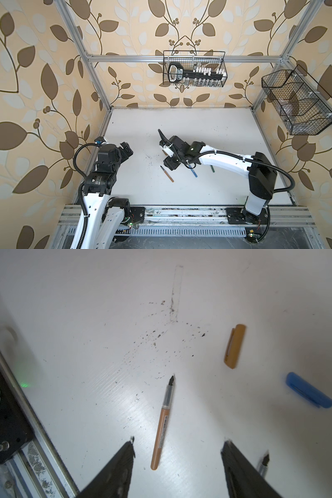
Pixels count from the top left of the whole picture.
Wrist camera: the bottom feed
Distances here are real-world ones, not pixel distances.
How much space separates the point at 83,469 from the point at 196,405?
0.19 metres

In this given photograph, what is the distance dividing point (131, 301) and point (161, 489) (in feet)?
0.88

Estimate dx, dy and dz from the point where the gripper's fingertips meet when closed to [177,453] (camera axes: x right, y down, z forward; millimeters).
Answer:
(10, 58, 105)

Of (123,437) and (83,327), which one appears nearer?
(123,437)

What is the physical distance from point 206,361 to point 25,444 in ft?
0.99

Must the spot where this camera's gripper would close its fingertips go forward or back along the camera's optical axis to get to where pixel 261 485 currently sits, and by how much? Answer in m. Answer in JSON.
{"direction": "back", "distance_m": 0.044}

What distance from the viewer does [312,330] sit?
173 millimetres

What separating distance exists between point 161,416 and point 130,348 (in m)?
0.11

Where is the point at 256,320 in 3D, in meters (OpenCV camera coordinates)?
(0.131, -0.071, 0.188)

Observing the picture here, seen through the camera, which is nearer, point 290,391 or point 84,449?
point 290,391

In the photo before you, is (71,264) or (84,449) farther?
(71,264)

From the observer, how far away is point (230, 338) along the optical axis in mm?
191

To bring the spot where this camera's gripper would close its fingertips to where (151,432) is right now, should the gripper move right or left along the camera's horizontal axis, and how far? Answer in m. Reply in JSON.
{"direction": "left", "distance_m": 0.027}

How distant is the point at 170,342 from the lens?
0.689ft

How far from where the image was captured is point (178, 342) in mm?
208

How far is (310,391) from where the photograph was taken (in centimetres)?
16.2

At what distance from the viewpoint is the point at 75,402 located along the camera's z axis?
0.23m

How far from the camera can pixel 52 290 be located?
254 mm

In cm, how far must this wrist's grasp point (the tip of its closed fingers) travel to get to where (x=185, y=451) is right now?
11.9

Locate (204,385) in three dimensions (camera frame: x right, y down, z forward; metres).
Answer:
(0.057, 0.017, 0.197)

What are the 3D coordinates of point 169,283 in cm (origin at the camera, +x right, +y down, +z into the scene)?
(0.6, -13.3, 21.5)

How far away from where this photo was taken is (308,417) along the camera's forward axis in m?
0.17

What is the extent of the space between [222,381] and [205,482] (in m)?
0.13

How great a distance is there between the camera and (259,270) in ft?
0.62

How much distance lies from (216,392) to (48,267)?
345mm
